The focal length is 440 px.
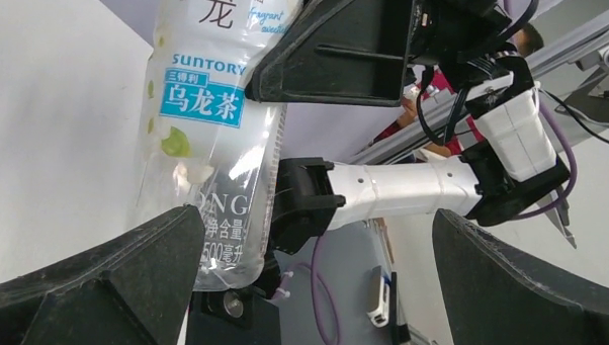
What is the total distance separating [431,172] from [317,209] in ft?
0.54

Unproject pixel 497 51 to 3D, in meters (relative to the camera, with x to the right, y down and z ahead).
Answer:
(0.149, -0.093, 0.328)

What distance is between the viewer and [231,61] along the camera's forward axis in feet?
0.58

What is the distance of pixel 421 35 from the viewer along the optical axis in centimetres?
28.3

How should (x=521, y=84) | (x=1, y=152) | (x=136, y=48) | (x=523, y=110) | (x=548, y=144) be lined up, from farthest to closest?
1. (x=136, y=48)
2. (x=548, y=144)
3. (x=523, y=110)
4. (x=521, y=84)
5. (x=1, y=152)

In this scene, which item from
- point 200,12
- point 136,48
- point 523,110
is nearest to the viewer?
point 200,12

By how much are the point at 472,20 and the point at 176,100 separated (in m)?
0.23

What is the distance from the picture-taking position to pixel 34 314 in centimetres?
6.9

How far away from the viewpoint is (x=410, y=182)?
1.652 ft

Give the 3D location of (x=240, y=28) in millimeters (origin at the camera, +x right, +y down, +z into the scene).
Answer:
(-26, -58, 178)

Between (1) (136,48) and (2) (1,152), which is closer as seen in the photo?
(2) (1,152)

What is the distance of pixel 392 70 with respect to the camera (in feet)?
0.70

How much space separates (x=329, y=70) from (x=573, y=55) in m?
0.70

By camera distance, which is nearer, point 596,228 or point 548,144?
point 548,144

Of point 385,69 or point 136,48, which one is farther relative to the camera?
point 136,48

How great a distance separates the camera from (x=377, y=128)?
0.90 m

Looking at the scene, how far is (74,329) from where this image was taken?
0.261 ft

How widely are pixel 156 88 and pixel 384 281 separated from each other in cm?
75.7

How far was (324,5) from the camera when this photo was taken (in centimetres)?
18.9

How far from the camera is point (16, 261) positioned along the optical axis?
32.5cm

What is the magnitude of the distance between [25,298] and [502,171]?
1.721ft

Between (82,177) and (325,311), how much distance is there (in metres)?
0.40

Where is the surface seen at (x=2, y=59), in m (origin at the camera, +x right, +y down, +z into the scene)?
(-0.267, -0.101, 0.400)
